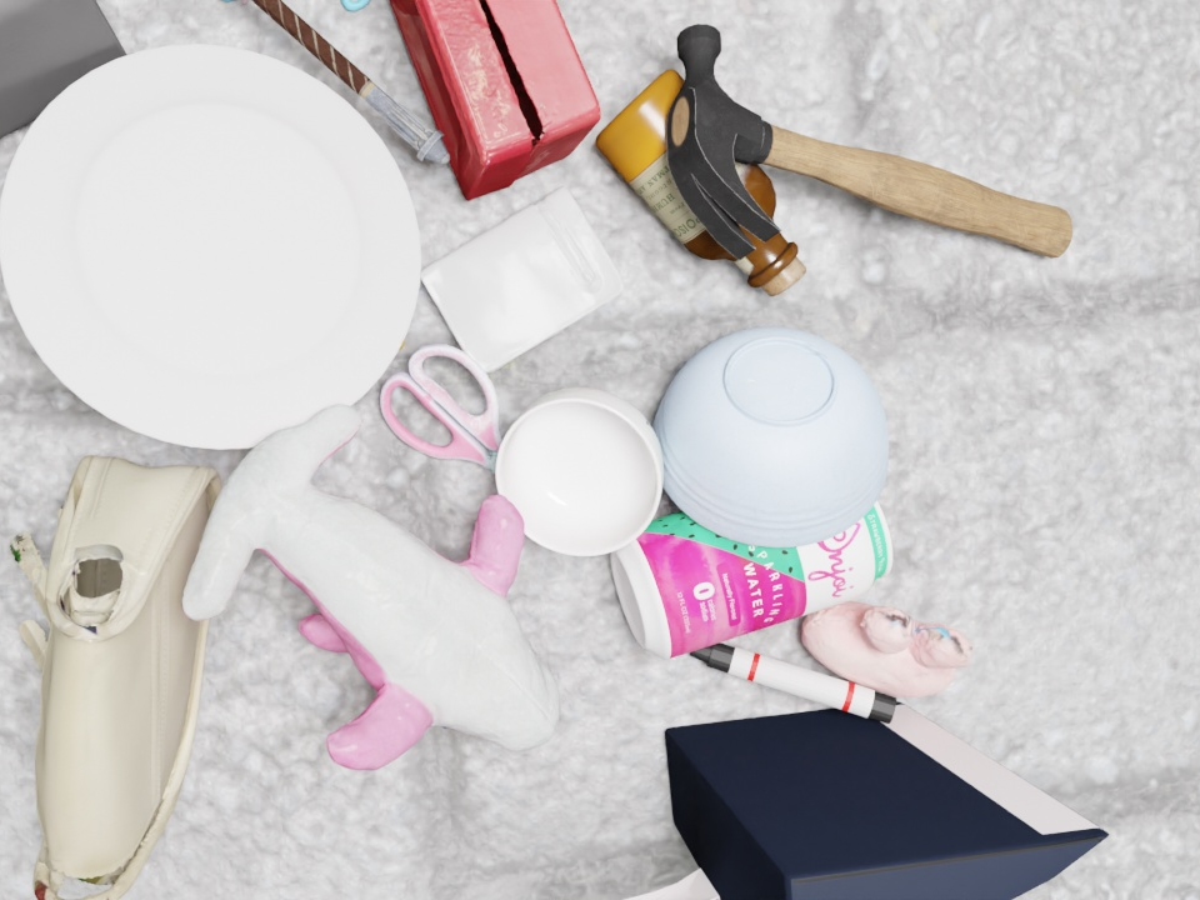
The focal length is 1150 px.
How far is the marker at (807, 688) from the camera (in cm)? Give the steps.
Edge pixels: (697, 650), (894, 713)
Real size across the line of sight: about 14.0 cm
Size in the image = sqrt((894 - 697)^2 + (713 - 650)^2) = 207 px
Depth = focal length * real size / size in the image = 1150 * 14.0 / 207 = 77.8 cm
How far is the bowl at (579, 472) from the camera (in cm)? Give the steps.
Edge pixels: (494, 472), (663, 472)
Real size across the line of sight: about 10.7 cm
Size in the image = 663 - 494 = 169 px
Depth = focal length * real size / size in the image = 1150 * 10.7 / 169 = 72.8 cm
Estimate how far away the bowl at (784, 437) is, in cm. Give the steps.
Edge pixels: (652, 425), (887, 425)
Real size across the line of sight: about 14.6 cm
Size in the image = 887 - 652 = 235 px
Depth = focal length * real size / size in the image = 1150 * 14.6 / 235 = 71.4 cm
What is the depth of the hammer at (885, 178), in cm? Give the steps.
Edge pixels: (678, 48), (1066, 250)
Real size across the line of sight: about 28.0 cm
Size in the image = sqrt((1066 - 678)^2 + (250 - 48)^2) = 437 px
Depth = focal length * real size / size in the image = 1150 * 28.0 / 437 = 73.7 cm
